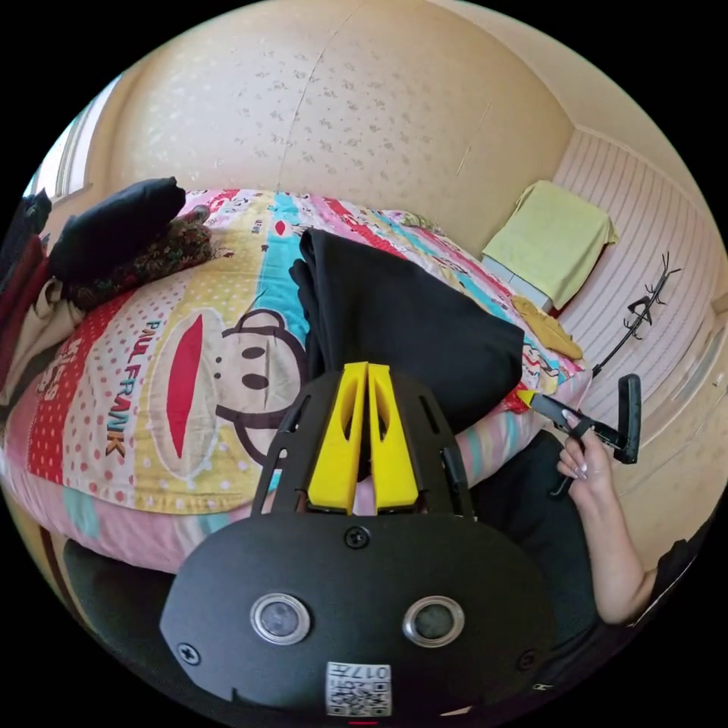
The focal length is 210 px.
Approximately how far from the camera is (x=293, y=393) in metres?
0.212

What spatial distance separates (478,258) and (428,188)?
1.113 meters

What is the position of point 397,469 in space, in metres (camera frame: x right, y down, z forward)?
(0.011, 0.034, 0.069)

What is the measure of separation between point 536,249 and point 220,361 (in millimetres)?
2630

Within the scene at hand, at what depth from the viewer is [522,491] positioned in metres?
0.294

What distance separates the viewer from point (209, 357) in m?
0.200

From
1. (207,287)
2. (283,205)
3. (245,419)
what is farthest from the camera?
(283,205)

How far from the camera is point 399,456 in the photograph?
73mm

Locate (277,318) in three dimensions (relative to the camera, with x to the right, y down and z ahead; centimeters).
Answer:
(-12.6, -7.5, 28.2)

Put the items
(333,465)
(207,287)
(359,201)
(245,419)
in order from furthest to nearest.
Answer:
(359,201) > (207,287) > (245,419) > (333,465)

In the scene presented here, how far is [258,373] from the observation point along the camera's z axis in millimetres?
211

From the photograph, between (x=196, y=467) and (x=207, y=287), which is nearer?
(x=196, y=467)

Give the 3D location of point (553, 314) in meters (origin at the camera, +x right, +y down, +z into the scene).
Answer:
(2.019, -0.615, 1.720)

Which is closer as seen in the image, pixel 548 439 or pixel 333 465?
pixel 333 465

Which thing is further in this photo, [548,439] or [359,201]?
[359,201]

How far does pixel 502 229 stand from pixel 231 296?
2.764 m

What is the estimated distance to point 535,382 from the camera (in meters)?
0.389

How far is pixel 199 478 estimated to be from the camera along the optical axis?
129 millimetres

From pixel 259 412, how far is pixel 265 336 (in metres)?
0.108

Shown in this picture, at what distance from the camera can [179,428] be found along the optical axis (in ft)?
0.468

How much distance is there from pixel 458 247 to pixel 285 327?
162.9 cm

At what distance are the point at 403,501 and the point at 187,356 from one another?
0.252 metres

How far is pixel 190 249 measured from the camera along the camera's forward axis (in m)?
0.284
